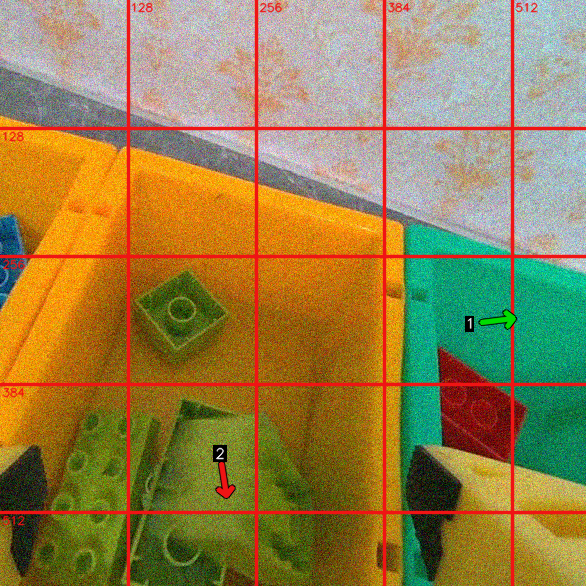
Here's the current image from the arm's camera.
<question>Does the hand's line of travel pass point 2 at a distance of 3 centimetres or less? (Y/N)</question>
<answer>N</answer>
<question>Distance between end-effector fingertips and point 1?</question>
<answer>~17.3 centimetres</answer>
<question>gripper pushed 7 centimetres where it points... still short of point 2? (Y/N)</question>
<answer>N</answer>
